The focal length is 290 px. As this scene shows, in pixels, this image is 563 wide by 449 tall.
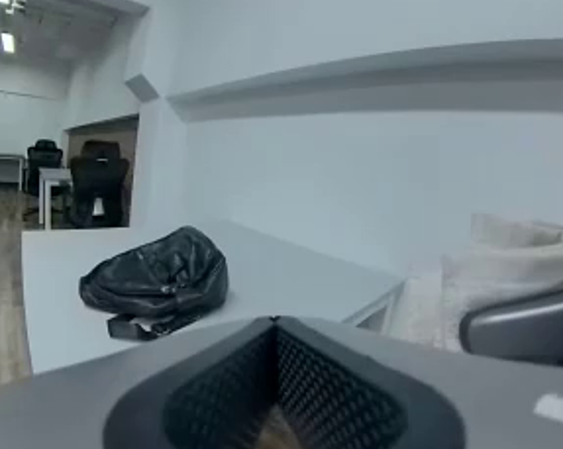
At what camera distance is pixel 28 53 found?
396.9 cm

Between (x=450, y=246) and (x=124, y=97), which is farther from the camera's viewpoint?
(x=124, y=97)

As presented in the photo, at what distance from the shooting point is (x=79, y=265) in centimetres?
76.4

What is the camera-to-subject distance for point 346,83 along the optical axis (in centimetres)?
108.6

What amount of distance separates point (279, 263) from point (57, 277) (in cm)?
67.8

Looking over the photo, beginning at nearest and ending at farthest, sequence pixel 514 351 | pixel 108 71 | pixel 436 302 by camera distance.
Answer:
1. pixel 514 351
2. pixel 436 302
3. pixel 108 71

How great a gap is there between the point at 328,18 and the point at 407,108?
0.444 m

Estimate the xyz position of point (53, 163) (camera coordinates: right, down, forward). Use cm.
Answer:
(-322.0, -76.5, 349.4)

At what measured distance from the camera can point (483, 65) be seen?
2.420 feet

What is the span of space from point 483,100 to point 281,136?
858mm

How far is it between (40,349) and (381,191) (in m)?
1.044

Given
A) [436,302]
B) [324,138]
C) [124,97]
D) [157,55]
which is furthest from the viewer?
[124,97]

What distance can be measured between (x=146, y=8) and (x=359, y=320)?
7.547ft

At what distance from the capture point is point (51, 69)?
172.44 inches

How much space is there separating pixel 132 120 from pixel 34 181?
6.552 ft

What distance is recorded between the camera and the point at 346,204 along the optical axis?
44.83 inches

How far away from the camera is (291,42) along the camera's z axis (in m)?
1.051

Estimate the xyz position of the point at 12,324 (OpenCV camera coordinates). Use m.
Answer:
(-1.599, 0.670, 1.405)

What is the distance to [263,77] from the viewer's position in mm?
1205

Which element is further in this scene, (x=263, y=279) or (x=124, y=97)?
(x=124, y=97)

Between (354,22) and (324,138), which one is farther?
(324,138)

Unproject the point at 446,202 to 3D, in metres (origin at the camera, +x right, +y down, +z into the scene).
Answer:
(0.527, -0.057, 0.882)

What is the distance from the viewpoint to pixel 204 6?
1.463 meters
